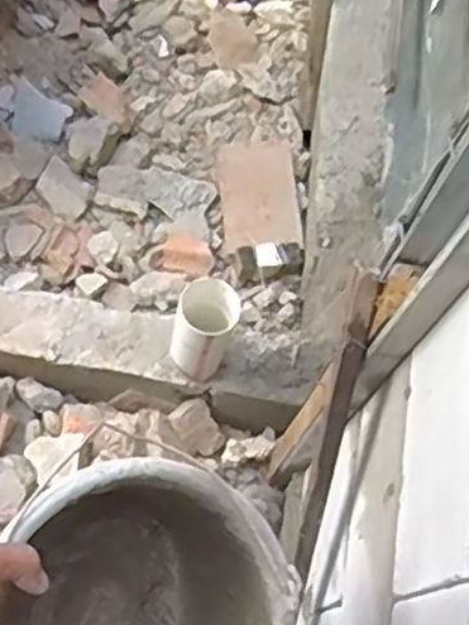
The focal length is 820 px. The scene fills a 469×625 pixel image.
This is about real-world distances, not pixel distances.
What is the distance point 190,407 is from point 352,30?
36.12 inches

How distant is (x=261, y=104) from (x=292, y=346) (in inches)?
27.79

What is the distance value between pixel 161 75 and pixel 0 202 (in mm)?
509

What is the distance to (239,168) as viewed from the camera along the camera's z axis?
185.7 cm

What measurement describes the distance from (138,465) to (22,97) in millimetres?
1509

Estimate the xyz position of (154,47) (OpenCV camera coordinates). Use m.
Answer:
(-0.194, -0.635, 2.037)

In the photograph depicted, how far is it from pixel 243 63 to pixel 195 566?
157.2 cm

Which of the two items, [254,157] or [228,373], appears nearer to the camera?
[228,373]

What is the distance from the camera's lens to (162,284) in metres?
1.751

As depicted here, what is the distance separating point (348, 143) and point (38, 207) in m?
0.675

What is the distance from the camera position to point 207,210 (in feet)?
5.980

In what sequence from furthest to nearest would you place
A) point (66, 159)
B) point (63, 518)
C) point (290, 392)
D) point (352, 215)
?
point (66, 159) → point (352, 215) → point (290, 392) → point (63, 518)

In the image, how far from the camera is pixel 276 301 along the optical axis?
176.8 cm

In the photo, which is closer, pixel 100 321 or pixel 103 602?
pixel 103 602

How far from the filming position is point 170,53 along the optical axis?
202.4 centimetres

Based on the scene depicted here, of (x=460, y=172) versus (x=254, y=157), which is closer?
(x=460, y=172)

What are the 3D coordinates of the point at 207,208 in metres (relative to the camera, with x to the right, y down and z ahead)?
(-0.060, -0.224, 1.825)

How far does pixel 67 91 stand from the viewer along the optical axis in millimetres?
1945

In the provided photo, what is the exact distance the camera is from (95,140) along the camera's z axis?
185.9cm

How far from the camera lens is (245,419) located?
1.628 meters

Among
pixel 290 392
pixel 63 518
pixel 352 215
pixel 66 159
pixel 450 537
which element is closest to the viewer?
pixel 450 537

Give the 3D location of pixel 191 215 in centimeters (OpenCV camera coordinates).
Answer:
(-9.5, -21.1, 182.4)

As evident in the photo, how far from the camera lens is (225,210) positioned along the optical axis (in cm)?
182.1
